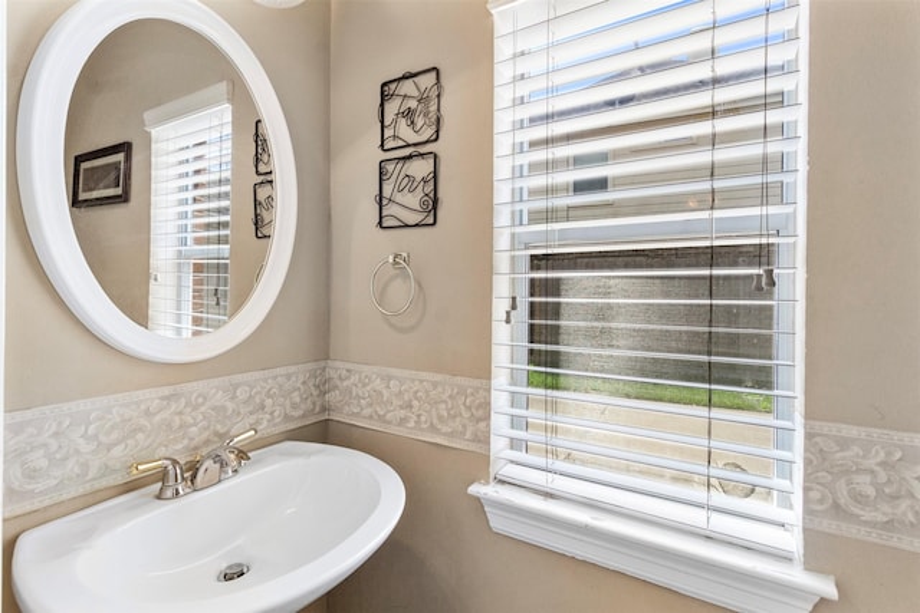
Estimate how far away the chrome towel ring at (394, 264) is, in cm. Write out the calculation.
Opposite edges: (393, 252), (393, 317)
Physical size: about 18.3 cm
Size in the image = 317 - 252 = 65 px
Focal length: about 430 px
Depth = focal length * physical size / size in the image = 430 * 18.3 / 65 = 121.1 cm
